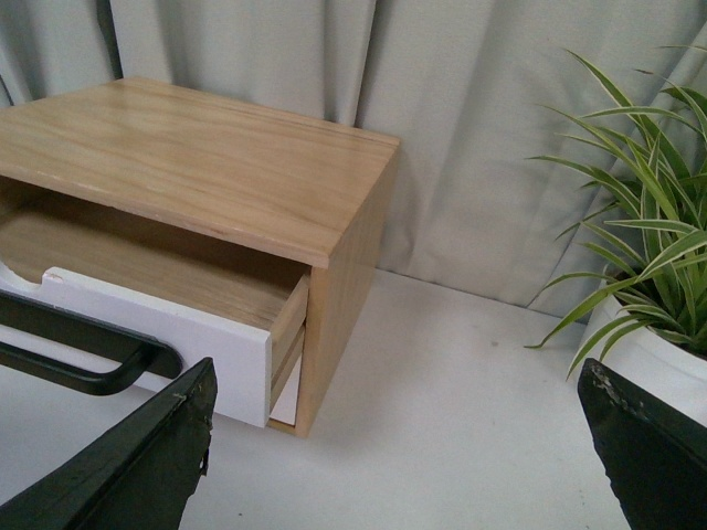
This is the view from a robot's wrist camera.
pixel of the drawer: <167, 320>
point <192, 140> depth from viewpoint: 409 millimeters.
